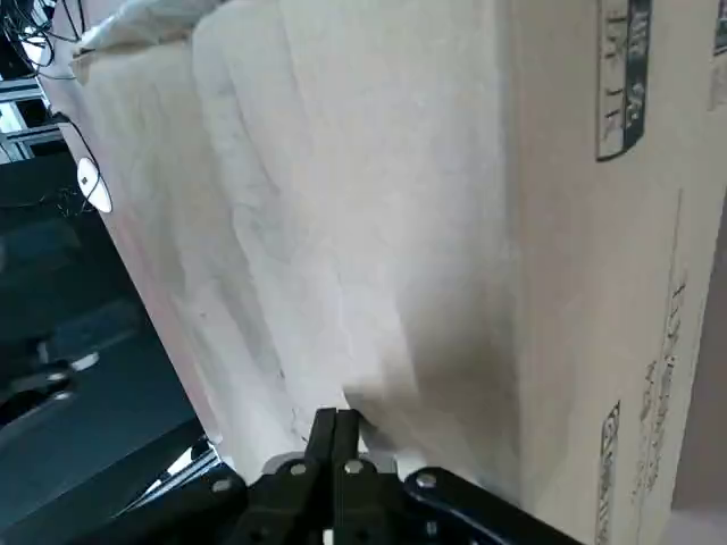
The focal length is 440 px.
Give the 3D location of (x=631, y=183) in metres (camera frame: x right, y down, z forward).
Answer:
(0.071, -0.024, 0.116)

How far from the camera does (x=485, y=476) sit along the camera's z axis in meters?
0.12

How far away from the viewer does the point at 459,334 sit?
0.11 metres

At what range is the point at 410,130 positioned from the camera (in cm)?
9.2

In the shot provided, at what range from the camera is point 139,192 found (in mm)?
263

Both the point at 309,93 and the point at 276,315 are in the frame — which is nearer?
the point at 309,93

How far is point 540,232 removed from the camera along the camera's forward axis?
0.09m

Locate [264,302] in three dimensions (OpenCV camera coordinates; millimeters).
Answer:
(-45, 13, 197)

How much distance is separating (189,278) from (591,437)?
0.23 m

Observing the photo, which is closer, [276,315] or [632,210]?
[632,210]

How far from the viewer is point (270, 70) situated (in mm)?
123

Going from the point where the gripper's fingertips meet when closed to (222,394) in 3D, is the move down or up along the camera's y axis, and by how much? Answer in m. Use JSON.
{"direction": "down", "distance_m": 0.032}

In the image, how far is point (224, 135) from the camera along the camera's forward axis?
17.2cm

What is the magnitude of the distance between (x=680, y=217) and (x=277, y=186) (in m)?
0.14

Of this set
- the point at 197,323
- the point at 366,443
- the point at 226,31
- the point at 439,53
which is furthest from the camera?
the point at 197,323

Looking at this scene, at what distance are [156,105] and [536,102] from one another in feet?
0.64

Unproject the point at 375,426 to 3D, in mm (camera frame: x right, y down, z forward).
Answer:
(4, 53, 153)

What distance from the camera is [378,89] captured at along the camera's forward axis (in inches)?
3.71

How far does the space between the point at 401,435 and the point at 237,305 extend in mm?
121

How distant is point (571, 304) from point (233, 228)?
147 mm

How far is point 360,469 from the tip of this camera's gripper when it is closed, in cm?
5.0

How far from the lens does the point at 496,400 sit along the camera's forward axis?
107mm

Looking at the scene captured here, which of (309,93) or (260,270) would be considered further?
(260,270)

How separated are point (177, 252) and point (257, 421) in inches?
4.65

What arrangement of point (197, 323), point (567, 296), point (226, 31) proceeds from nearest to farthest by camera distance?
1. point (567, 296)
2. point (226, 31)
3. point (197, 323)

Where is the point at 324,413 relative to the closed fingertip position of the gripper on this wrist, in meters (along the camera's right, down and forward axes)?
(-0.005, -0.008, -0.010)

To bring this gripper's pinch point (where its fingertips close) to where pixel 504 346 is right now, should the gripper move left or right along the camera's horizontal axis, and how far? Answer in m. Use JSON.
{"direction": "right", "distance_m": 0.040}
